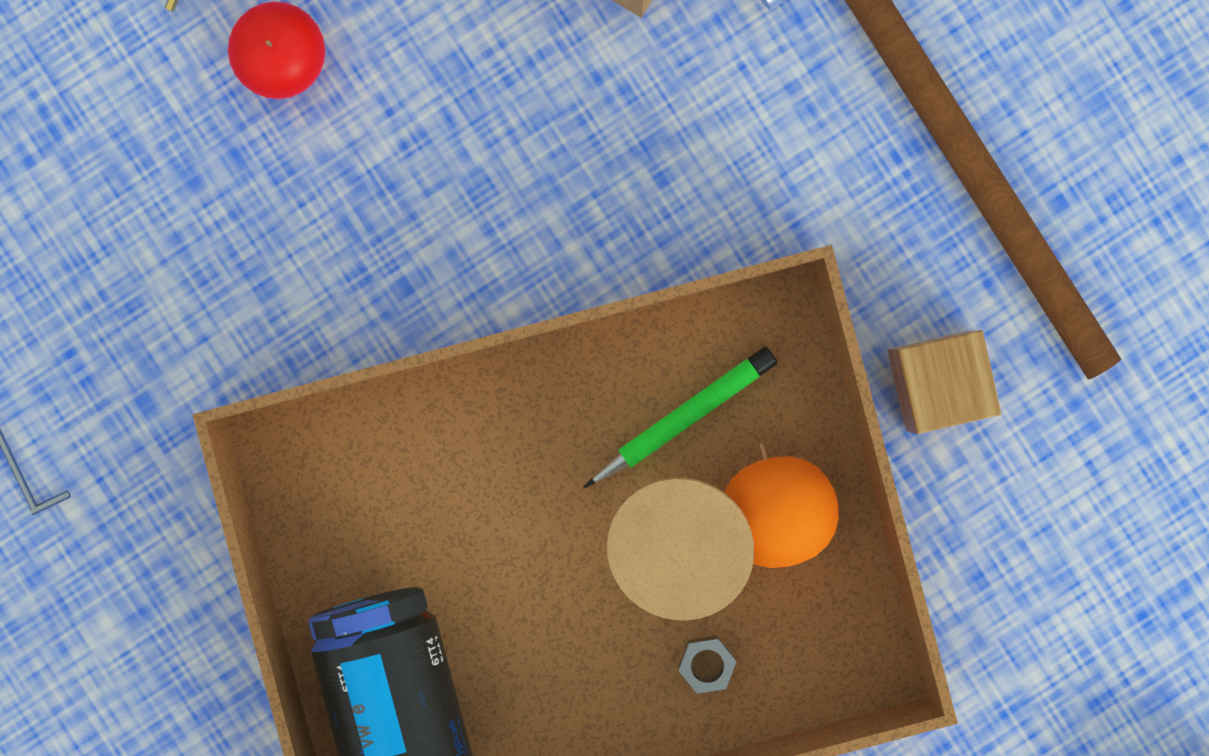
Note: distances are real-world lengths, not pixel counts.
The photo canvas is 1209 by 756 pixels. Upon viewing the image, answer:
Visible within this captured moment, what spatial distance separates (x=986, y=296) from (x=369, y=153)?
0.40 metres

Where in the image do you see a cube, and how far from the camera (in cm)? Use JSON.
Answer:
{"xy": [945, 382], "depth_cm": 139.8}

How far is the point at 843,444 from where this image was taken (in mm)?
1449

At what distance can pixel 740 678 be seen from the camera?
1452mm

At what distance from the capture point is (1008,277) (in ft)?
4.76

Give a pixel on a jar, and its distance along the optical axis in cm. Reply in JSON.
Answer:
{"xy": [387, 678], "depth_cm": 137.2}

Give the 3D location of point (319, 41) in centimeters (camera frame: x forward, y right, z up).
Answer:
(141.1, -17.6, 20.9)

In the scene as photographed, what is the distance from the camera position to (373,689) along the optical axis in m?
1.37

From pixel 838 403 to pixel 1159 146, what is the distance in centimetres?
26.1

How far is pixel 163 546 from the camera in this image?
4.768 feet

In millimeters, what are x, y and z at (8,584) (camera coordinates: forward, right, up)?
(1454, -380, -132)

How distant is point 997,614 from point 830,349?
20.1 centimetres

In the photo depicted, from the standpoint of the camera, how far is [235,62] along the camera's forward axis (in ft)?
4.61

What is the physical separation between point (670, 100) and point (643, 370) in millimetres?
173

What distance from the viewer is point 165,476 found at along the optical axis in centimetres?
145.2

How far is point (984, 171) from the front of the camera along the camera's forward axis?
1.42m
